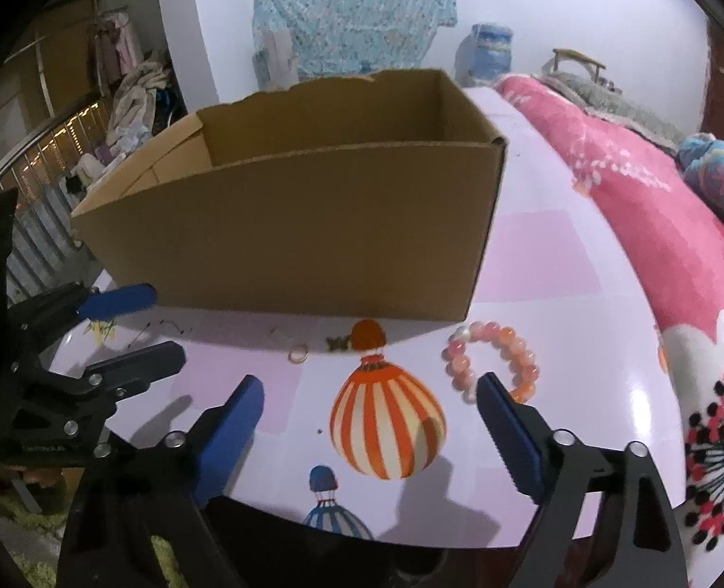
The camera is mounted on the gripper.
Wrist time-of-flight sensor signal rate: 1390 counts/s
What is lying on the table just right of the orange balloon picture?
A beaded bracelet
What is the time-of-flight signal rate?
The time-of-flight signal rate is 1390 counts/s.
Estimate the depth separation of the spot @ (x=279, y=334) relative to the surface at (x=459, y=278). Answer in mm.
My estimate is 41 mm.
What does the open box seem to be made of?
Brown cardboard
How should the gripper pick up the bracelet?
Gently, without stretching or snapping it
